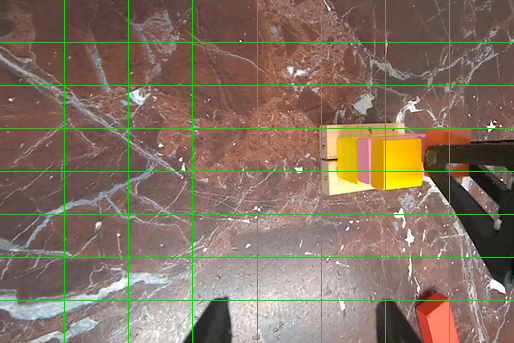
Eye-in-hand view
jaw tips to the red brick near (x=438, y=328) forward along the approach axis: 138 millimetres.
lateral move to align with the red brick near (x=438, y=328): Right 121 millimetres.
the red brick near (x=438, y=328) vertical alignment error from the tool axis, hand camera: Down 205 millimetres.
